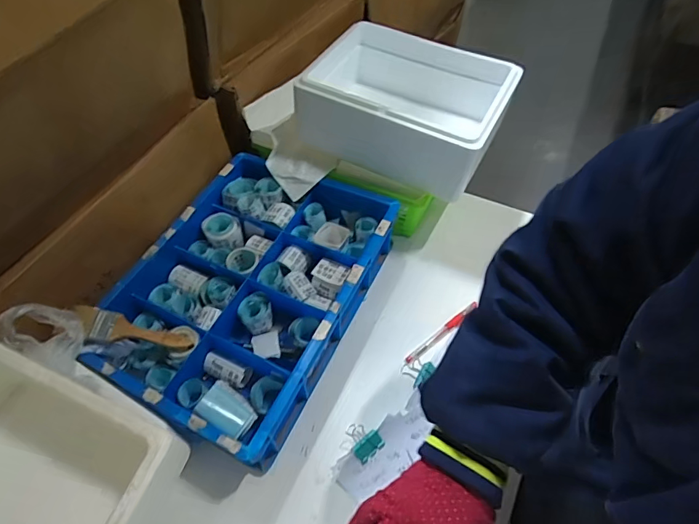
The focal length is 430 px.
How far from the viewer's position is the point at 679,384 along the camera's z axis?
0.226m

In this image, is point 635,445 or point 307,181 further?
point 307,181

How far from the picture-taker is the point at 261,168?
0.746 meters

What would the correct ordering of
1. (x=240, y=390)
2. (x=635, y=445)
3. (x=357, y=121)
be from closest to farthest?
(x=635, y=445) → (x=240, y=390) → (x=357, y=121)

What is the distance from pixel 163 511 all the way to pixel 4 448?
0.663 feet

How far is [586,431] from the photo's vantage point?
16.50 inches

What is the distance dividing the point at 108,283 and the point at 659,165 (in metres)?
0.640

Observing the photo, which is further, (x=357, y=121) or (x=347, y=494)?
(x=357, y=121)

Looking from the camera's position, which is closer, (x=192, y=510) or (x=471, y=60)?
(x=192, y=510)

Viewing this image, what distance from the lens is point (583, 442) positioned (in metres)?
0.419

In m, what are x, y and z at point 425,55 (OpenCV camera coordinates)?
(0.124, -0.343, 0.727)

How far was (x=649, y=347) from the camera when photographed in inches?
9.54

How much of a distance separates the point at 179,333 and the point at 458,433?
39.4 cm

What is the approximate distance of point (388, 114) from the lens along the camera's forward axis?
0.616m

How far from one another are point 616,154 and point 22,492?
61.1 cm

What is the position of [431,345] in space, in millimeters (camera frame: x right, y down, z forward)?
(119, 124, 654)

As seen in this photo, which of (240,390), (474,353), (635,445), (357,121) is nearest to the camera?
(635,445)

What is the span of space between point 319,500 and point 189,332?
278mm

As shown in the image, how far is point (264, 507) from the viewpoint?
536 mm

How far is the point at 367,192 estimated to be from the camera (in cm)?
69.8

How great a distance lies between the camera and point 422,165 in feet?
2.416

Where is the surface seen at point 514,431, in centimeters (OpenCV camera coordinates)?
(13.0, 13.4, 35.4)

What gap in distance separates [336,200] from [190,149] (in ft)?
0.849
